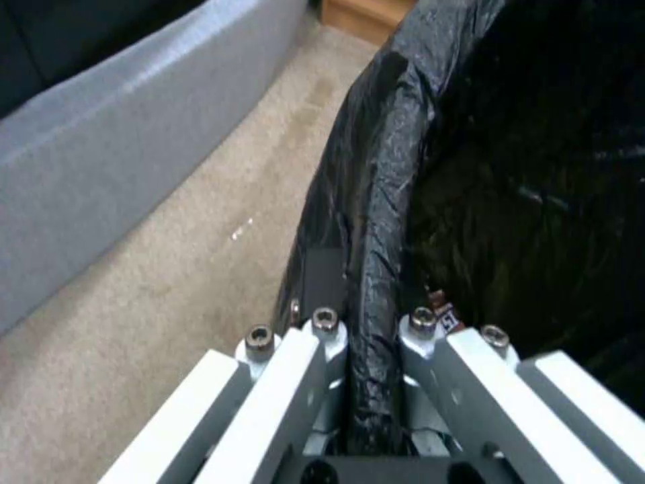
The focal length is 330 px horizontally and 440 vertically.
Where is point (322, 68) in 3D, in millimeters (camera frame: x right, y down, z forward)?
(1, -313, 786)

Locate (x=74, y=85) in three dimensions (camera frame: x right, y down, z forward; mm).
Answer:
(-285, -135, 373)

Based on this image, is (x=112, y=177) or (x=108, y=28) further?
(x=112, y=177)

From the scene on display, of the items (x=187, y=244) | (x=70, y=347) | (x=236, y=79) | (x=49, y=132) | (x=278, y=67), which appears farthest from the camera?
(x=278, y=67)

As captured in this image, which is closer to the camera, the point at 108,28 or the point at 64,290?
the point at 108,28

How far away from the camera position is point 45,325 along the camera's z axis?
1.380 ft

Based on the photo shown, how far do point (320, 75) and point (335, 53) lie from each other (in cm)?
9.3

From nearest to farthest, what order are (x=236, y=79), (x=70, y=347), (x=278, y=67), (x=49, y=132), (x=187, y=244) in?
(x=49, y=132) → (x=70, y=347) → (x=187, y=244) → (x=236, y=79) → (x=278, y=67)

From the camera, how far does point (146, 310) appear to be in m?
0.45

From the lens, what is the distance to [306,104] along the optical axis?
712 mm

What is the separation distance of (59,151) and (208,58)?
0.23 meters

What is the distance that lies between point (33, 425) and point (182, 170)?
0.32m

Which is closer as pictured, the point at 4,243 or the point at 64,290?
the point at 4,243

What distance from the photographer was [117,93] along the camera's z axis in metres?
0.40

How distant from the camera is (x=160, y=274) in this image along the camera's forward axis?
1.572 feet

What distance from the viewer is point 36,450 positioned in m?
0.36

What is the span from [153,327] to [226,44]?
34.5 centimetres

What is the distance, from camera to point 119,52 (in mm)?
408

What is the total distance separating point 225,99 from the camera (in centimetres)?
57.4

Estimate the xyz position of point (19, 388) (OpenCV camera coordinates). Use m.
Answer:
(-0.359, 0.131, 0.384)

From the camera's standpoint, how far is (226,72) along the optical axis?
0.55 m

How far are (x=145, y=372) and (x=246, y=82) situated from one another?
41.0cm

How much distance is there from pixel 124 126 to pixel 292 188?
271mm
